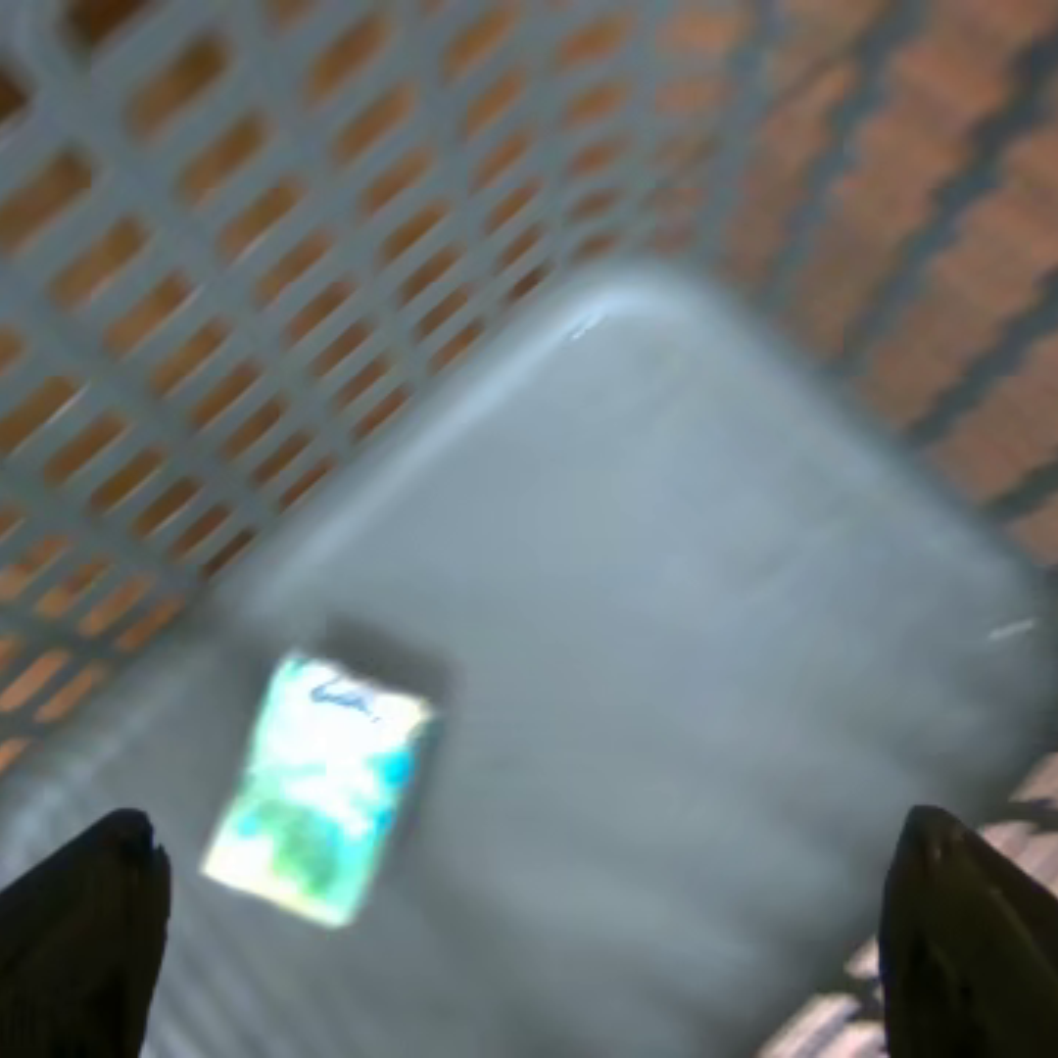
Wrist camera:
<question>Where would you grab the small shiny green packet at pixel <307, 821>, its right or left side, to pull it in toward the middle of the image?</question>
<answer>right</answer>
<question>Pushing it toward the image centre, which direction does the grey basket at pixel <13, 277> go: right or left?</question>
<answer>right</answer>
